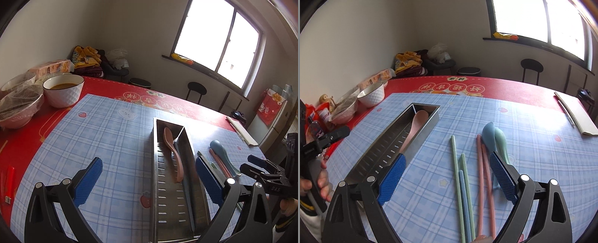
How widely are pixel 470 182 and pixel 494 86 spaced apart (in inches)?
15.39

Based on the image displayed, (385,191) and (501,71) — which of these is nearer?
(385,191)

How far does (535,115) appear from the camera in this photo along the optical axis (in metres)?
0.27

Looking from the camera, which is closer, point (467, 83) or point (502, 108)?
point (502, 108)

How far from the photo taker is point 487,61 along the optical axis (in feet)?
3.44

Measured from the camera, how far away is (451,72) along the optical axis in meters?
1.20

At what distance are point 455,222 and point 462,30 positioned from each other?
136.2 cm

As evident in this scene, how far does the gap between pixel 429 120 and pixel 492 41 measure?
3.714 feet

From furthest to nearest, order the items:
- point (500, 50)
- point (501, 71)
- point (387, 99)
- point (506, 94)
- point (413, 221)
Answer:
point (501, 71) → point (500, 50) → point (387, 99) → point (506, 94) → point (413, 221)

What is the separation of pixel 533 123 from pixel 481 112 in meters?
0.16

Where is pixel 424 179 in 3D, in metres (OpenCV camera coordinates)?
(-0.045, 0.105, 0.188)

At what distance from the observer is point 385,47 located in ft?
2.56

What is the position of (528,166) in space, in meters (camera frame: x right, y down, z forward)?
(0.153, 0.084, 0.172)

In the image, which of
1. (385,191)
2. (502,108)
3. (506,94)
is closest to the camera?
(385,191)

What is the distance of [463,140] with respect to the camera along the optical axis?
0.811 ft

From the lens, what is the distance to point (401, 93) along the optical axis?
1.645ft

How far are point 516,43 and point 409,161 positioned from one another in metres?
1.27

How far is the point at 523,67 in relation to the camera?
88.5 cm

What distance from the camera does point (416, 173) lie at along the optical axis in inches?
7.80

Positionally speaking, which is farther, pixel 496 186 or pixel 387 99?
pixel 387 99

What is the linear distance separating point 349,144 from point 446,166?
339 millimetres

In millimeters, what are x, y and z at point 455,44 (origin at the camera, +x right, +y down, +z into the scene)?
(74, -824, 1054)

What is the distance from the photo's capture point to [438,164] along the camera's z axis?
0.21m
